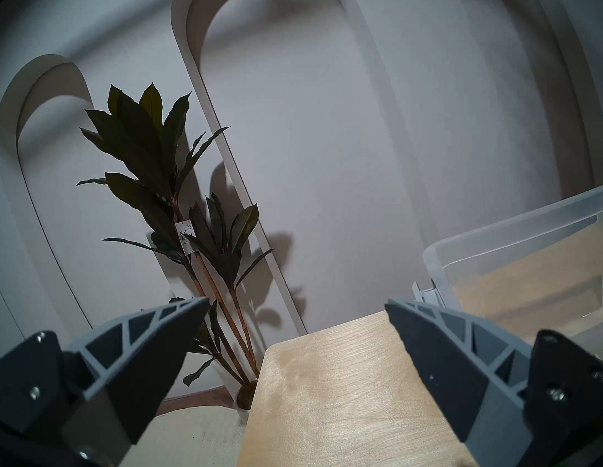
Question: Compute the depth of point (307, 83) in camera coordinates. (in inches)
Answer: 49.8 inches

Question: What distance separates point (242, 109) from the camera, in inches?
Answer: 50.9 inches

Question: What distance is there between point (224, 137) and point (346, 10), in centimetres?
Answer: 86.6 centimetres

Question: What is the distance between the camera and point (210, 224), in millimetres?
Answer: 1185 millimetres

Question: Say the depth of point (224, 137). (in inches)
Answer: 51.0 inches

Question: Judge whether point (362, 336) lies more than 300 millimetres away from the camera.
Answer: Yes

